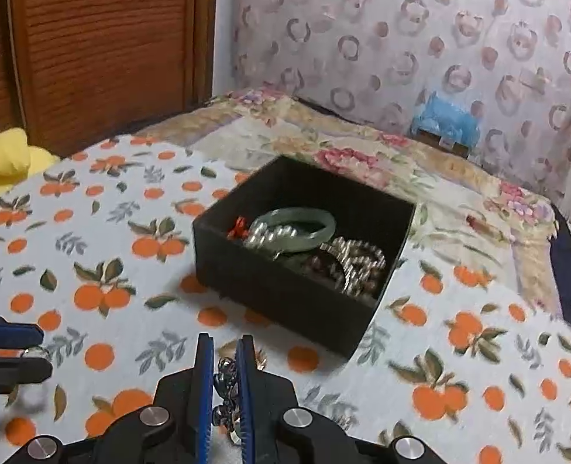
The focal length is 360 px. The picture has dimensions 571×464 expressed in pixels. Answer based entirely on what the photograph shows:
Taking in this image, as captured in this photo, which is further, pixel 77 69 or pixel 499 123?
pixel 499 123

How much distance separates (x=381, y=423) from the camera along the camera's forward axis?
0.632 feet

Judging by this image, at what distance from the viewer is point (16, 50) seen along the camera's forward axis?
611mm

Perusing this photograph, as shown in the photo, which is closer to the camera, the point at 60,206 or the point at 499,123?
the point at 60,206

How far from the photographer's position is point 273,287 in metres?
0.224

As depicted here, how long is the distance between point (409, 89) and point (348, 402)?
2.027 m

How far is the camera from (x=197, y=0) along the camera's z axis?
3.717 ft

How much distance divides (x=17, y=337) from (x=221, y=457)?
132 millimetres

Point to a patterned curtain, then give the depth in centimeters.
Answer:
(431,16), 159.3 centimeters

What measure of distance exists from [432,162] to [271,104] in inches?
26.07

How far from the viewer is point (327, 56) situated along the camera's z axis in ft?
6.421

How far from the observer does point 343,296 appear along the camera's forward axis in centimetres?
20.0

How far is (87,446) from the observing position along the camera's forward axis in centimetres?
6.3

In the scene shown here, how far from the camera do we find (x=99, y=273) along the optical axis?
0.255 meters

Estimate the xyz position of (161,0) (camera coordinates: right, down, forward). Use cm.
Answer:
(-38.1, -80.4, 99.5)

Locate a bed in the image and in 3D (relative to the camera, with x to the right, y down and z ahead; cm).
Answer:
[343, 144], at (21.5, -31.3, 126.6)

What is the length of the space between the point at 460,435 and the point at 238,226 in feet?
0.733

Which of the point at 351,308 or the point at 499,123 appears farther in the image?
the point at 499,123

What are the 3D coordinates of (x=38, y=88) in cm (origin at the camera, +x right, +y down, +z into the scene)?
(-61.8, -39.2, 72.0)
